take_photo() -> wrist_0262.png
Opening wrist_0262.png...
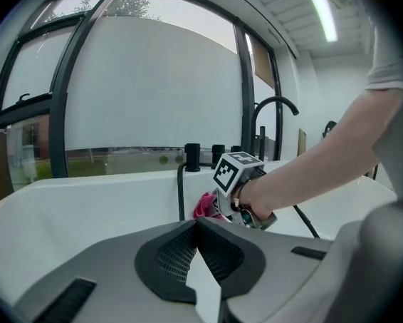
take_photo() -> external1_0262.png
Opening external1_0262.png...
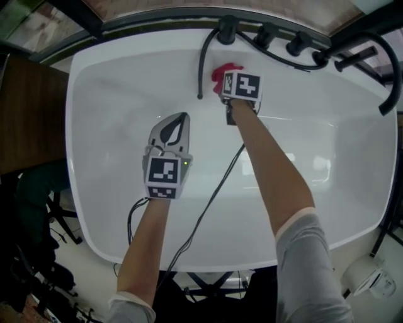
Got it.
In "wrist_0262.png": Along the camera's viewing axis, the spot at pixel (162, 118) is 708 millimetres out.
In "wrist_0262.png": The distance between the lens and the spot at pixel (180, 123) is 779 millimetres.
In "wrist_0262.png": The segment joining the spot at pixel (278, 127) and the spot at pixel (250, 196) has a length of 1854 millimetres.
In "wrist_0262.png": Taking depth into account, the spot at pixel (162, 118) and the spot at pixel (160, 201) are 646 millimetres apart.
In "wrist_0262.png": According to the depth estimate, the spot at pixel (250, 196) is 174 millimetres from the camera.
